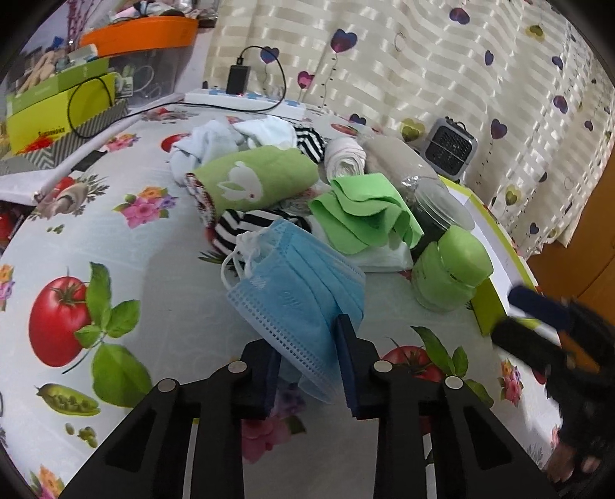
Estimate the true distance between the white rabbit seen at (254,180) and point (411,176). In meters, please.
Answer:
0.158 meters.
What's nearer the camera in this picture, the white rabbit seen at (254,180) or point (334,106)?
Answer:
The white rabbit seen at (254,180).
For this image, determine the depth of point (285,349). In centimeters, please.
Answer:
9.2 centimeters.
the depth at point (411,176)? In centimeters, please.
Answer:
21.8 centimeters.
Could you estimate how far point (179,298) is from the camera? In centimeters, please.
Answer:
12.9 centimeters.
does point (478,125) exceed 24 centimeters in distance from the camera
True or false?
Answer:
True.
